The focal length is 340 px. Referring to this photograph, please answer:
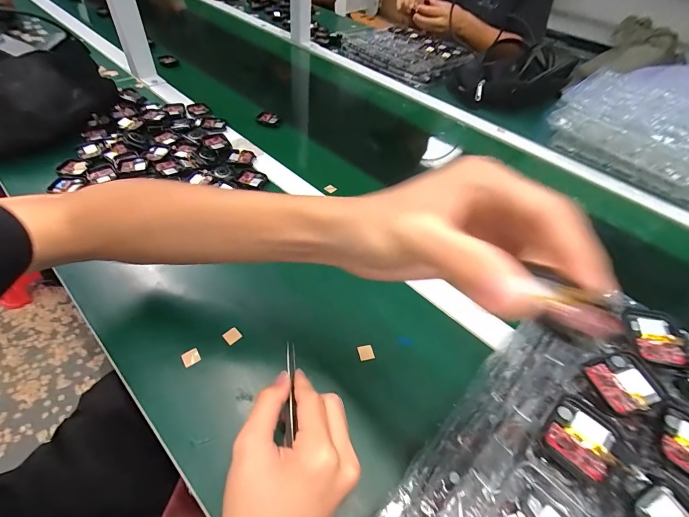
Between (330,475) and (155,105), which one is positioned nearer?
(330,475)

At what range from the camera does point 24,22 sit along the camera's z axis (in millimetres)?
885

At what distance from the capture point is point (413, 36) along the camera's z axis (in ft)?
3.12

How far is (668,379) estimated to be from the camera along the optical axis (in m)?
0.24

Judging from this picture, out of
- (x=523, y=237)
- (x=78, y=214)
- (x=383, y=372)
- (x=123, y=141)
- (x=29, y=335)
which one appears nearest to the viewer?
(x=523, y=237)

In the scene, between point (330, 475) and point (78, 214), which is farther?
point (78, 214)

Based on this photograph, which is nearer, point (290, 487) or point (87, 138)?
point (290, 487)

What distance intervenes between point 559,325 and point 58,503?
1.667 feet

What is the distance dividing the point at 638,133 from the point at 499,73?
0.923 feet

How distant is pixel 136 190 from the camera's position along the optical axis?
27.4cm

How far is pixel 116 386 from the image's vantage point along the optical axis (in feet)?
1.51

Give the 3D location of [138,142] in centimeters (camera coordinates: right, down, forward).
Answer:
(-34.0, -19.1, 56.0)

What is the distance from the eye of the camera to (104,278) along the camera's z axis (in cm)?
38.8

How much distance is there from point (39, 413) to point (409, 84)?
132.8 centimetres

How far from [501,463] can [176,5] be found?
2051mm

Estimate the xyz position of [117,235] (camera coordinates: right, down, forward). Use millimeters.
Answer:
(-188, -18, 279)

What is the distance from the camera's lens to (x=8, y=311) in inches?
44.61

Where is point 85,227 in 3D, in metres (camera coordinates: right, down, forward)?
(-0.213, -0.025, 0.277)

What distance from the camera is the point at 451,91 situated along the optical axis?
2.658 ft

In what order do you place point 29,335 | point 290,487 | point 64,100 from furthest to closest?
point 29,335, point 64,100, point 290,487

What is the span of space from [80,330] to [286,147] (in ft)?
3.19

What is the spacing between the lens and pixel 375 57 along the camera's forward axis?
2.816 ft

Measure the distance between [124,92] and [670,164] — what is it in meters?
0.98
